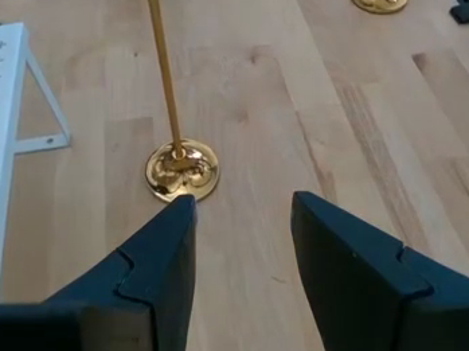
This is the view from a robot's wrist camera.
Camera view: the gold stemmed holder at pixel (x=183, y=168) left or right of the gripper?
Should be left.
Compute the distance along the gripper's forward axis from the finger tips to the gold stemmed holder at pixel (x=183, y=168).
About 24.5 centimeters.
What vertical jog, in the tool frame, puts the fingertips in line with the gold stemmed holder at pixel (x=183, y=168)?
Move 10.2 centimeters down.
